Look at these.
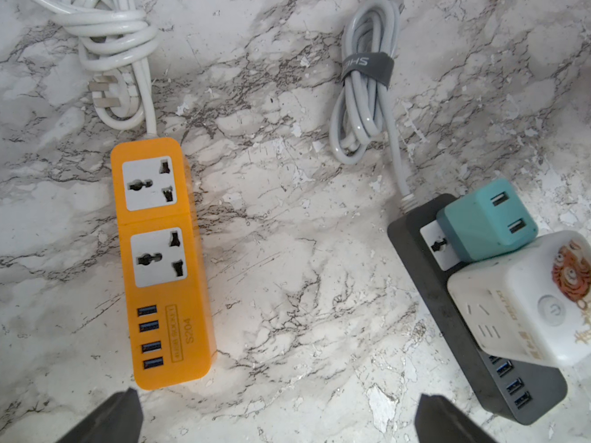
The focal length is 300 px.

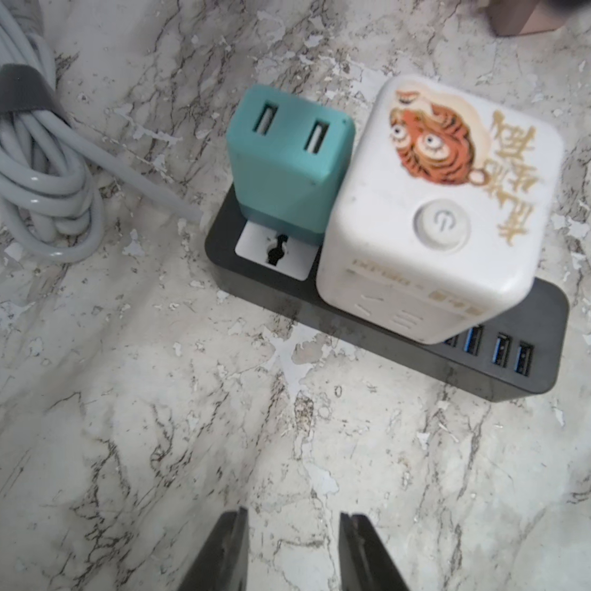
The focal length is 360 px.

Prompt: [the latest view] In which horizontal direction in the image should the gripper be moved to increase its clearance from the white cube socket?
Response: left

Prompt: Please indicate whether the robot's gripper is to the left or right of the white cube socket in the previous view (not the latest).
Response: left

